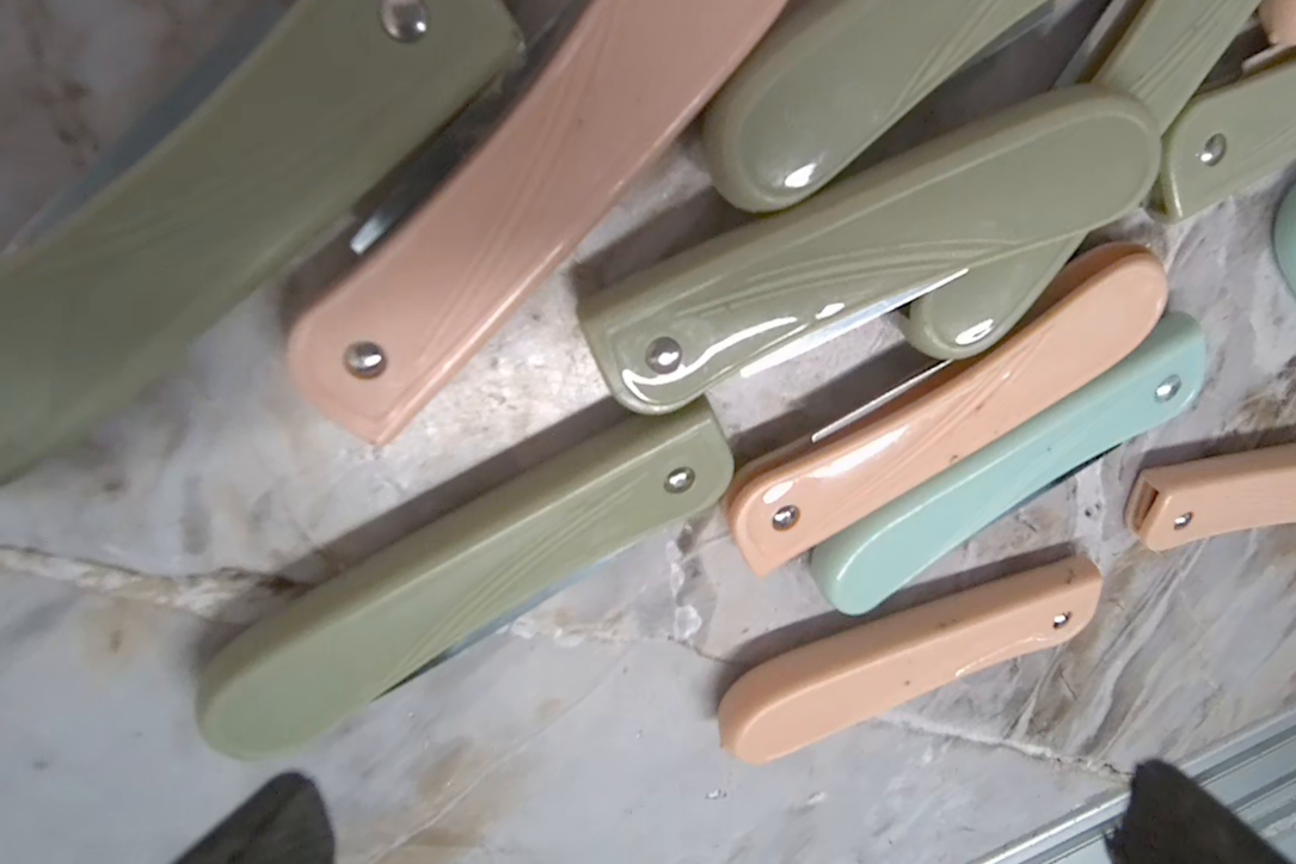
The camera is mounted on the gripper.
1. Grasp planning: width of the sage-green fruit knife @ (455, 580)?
2.1cm.
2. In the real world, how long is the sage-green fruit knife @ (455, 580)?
9.6cm.
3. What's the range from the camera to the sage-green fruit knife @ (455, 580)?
13.5cm.
